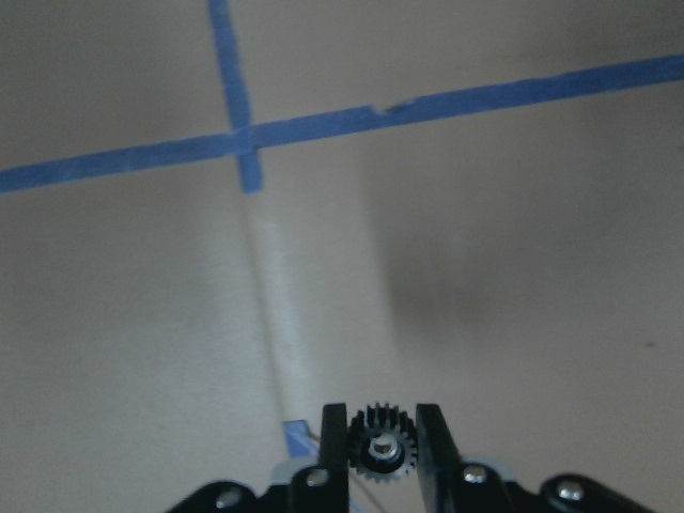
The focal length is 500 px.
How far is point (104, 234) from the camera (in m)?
0.22
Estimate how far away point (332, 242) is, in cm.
21.0
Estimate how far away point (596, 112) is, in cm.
19.8
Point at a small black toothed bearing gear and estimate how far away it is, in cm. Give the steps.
Pixel: (383, 446)
Opposite edges: (348, 442), (416, 442)
Size in pixels = 416 − 348 = 68 px
True size ≈ 1.8 cm
Depth = focal length × true size ÷ size in pixels = 500 × 1.8 ÷ 68 = 13.2 cm
